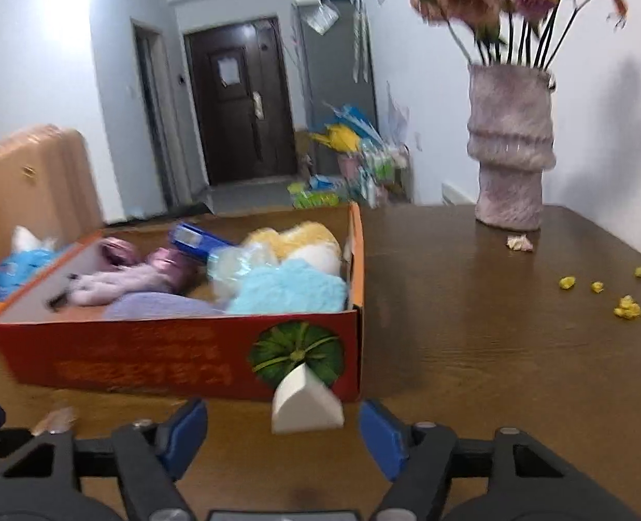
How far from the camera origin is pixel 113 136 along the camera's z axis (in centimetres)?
247.7

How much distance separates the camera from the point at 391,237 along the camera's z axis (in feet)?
1.636

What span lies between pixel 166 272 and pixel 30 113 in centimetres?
297.6

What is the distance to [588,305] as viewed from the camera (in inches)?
12.26

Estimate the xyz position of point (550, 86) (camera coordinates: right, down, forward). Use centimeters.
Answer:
(30.9, -24.3, 41.3)

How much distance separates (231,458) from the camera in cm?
19.7

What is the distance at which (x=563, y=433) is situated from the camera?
0.611ft

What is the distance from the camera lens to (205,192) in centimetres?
447.6

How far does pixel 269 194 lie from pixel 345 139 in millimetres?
1659

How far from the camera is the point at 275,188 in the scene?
165.13 inches

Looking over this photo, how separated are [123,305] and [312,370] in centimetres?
17.2

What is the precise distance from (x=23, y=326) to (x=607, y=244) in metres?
0.683

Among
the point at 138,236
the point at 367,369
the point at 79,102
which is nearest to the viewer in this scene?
the point at 367,369

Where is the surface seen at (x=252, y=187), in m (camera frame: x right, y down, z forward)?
(-0.770, -0.845, 4.351)

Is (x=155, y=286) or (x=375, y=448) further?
(x=155, y=286)

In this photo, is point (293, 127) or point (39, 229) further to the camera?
point (293, 127)

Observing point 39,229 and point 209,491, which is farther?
point 39,229

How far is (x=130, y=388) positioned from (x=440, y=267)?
32.5 cm

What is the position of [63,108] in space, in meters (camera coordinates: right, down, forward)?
(-1.822, -1.203, 2.216)

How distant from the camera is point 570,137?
1.923ft

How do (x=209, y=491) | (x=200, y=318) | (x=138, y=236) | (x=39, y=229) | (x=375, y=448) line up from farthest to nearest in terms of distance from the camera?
(x=39, y=229) > (x=138, y=236) > (x=200, y=318) > (x=209, y=491) > (x=375, y=448)

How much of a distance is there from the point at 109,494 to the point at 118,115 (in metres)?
3.060

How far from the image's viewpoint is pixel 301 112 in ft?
14.242
